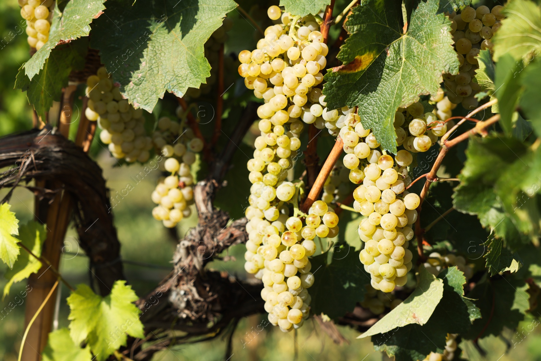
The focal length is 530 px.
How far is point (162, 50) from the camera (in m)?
0.523
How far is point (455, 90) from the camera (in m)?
0.476
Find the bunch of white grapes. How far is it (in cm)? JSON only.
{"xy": [380, 205], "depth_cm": 43.7}
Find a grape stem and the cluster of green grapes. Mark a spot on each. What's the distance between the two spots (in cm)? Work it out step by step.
Grape stem: at (439, 163), depth ~ 42.3 cm
Cluster of green grapes: at (274, 163), depth ~ 48.9 cm
Gap across the image ~ 13.1 cm
Depth gap = 48.9 - 42.3 = 6.6 cm
Total distance = sqrt(gap across the image**2 + depth gap**2) = sqrt(13.1**2 + 6.6**2) = 14.7 cm
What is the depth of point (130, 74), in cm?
51.7
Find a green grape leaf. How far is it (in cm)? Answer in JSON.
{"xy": [412, 306], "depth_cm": 48.0}
